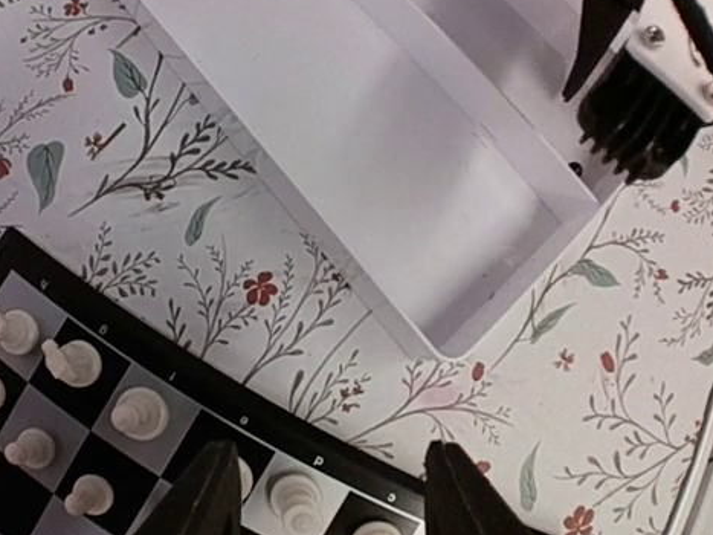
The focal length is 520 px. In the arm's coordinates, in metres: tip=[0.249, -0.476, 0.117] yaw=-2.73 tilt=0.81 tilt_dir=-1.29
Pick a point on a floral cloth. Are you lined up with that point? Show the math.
Floral cloth: at (11, 101)
Where the gripper would land if it went straight down: (298, 429)
Gap right in the picture ≈ -0.147 m
Gap up in the picture ≈ 0.140 m
Picture right, in the arm's axes = (cos(yaw), sin(yaw)) = (cos(-2.73), sin(-2.73)) = (-0.916, -0.400)
Picture up, in the arm's axes = (-sin(yaw), cos(yaw)) = (0.400, -0.916)
Move = gap right × picture right + gap up × picture up = -0.147 × (-0.916, -0.400) + 0.140 × (0.400, -0.916) = (0.191, -0.069) m
Goal = tip + move = (0.249, -0.476) + (0.191, -0.069) = (0.440, -0.545) m
Distance to move = √(0.191² + (-0.069)²) = 0.203 m
Lined up (within 0.02 m)? 0.203 ≥ 0.02, so no
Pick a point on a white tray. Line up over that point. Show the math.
White tray: at (351, 2)
Where the gripper would land if it went straight down: (298, 429)
Gap right in the picture ≈ 0.024 m
Gap up in the picture ≈ 0.207 m
Picture right, in the arm's axes = (cos(yaw), sin(yaw)) = (cos(-2.73), sin(-2.73)) = (-0.916, -0.400)
Picture up, in the arm's axes = (-sin(yaw), cos(yaw)) = (0.400, -0.916)
Move = gap right × picture right + gap up × picture up = 0.024 × (-0.916, -0.400) + 0.207 × (0.400, -0.916) = (0.061, -0.199) m
Goal = tip + move = (0.249, -0.476) + (0.061, -0.199) = (0.310, -0.675) m
Distance to move = √(0.061² + (-0.199)²) = 0.208 m
Lined up before moving (within 0.02 m)? 0.208 ≥ 0.02, so no
